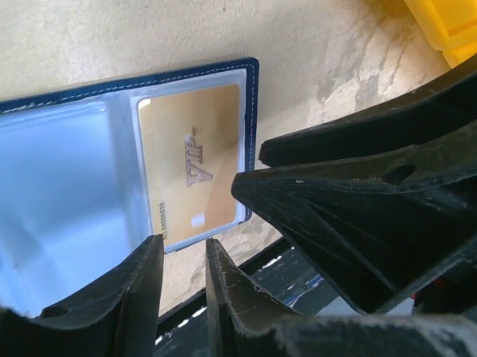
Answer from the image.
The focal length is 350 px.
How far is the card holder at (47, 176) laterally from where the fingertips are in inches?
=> 2.3 in to the left
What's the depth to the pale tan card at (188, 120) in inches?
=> 6.9 in
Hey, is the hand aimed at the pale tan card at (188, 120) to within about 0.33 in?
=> no
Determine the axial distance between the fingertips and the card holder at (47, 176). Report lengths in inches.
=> 0.8 in
